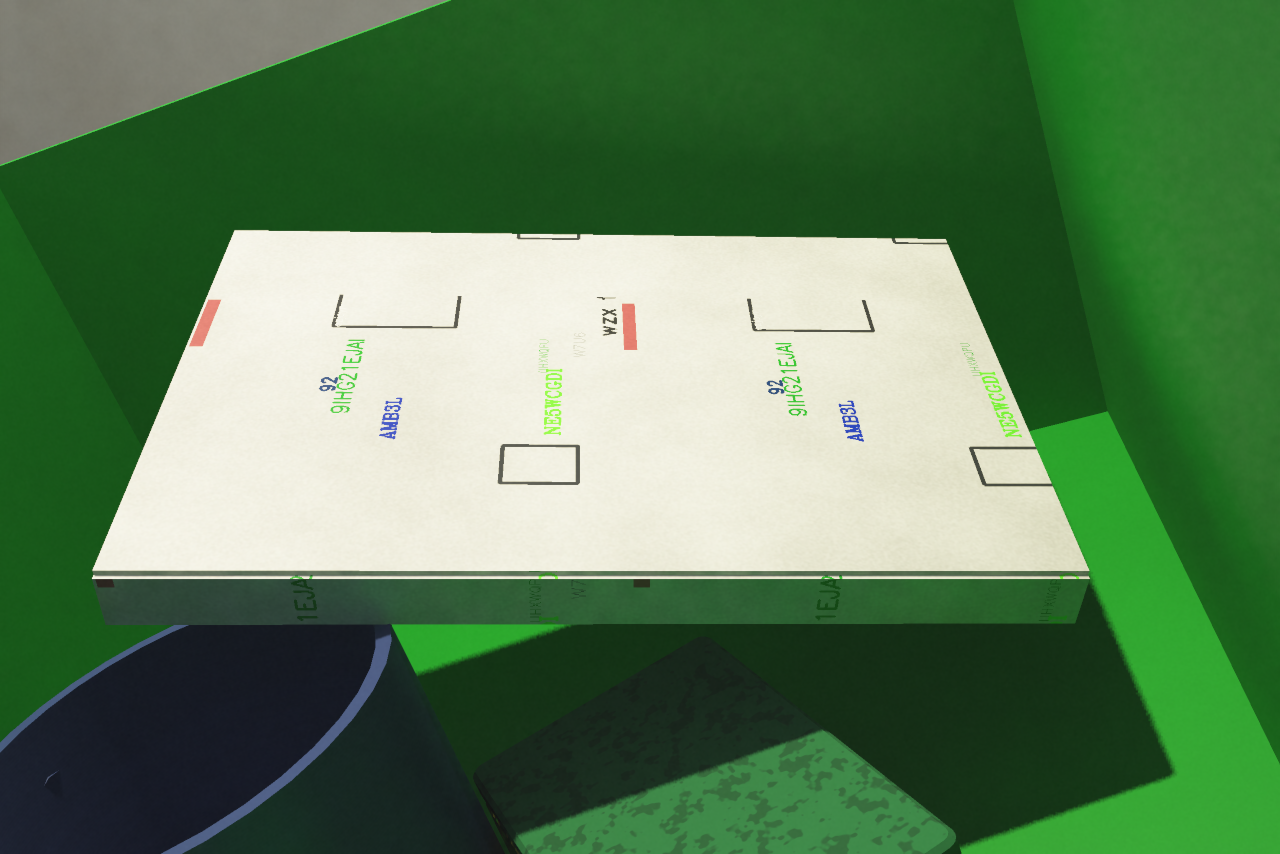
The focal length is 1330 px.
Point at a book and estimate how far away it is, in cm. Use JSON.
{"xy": [588, 440], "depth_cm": 26.6}
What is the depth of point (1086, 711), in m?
0.276
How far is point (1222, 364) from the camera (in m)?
0.197
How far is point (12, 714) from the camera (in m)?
0.343
